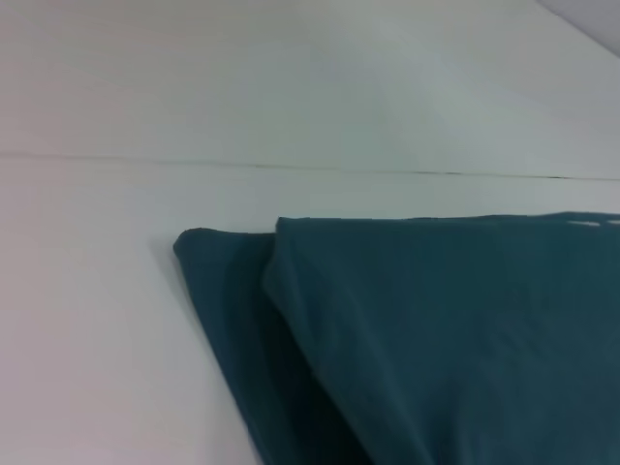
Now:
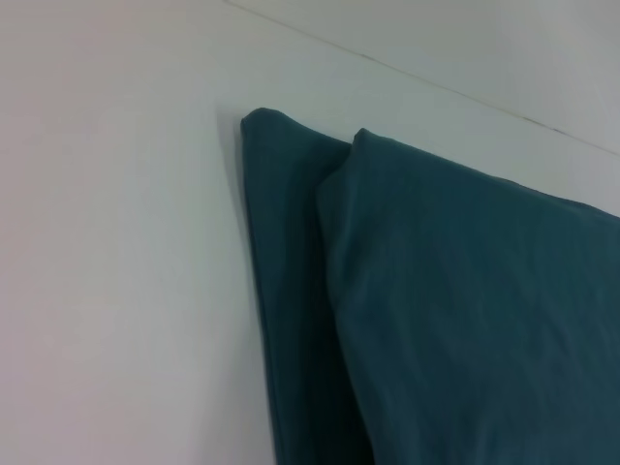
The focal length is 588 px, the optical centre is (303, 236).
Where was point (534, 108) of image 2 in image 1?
[432, 163]
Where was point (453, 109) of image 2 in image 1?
[355, 188]
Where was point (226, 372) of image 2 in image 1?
out of view
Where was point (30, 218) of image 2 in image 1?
out of view
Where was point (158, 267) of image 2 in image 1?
[93, 423]
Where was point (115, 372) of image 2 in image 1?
out of view
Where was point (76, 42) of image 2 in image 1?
out of view
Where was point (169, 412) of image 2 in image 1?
out of view
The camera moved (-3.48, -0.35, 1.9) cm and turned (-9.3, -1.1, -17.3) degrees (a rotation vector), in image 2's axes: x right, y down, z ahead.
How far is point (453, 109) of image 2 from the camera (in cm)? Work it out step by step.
Match in image 1: (355, 188)
Lens distortion: small
Corrected for the turn = (355, 188) rotated by (9.3, 1.1, 17.3) degrees = (394, 111)
Disparity in x = 394 - 453 = -59 px
Pixels from centre = 394 - 303 = 91 px
Depth = (focal length * move right - pixels from centre * move ahead) / disparity = (588 * (-3.48) - 91 * 1.9) / (-59) = (-2046.24 - 172.9) / (-59) = -2219.14 / (-59) = 37.6 cm
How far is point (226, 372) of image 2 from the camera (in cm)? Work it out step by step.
Match in image 1: out of view, so can't triangulate
Estimated depth ~ 20.8 cm
